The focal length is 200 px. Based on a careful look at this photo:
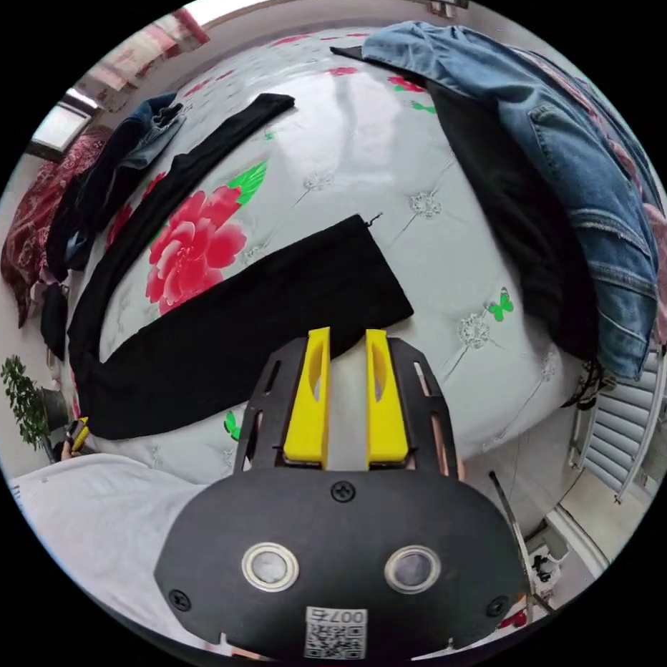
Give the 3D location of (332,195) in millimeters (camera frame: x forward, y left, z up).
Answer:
(214, 2, 168)

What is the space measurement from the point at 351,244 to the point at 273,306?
10.9 centimetres

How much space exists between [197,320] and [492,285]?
1.213ft

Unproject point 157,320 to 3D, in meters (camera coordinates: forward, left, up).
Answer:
(0.243, 0.274, 0.021)

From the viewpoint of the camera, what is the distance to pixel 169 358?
240 mm

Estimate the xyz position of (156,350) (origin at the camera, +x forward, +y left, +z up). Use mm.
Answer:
(245, 278, -25)

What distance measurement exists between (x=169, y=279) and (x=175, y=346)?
4.25 inches

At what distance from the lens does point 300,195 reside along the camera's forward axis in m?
0.219

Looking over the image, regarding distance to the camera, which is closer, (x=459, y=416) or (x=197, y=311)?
(x=459, y=416)

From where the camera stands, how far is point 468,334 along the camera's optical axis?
0.191 metres

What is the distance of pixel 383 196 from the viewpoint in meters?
0.205

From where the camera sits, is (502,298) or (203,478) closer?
(502,298)

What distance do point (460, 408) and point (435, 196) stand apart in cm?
25.2

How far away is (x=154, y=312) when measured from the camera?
0.831ft

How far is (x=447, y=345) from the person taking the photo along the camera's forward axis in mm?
194

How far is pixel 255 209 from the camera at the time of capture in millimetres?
228

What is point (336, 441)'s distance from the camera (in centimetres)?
20.8

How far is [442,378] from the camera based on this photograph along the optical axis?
0.632ft

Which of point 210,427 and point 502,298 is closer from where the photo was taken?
point 502,298

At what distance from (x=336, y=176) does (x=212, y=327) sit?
24.8cm

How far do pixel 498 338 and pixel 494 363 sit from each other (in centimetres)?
2.9
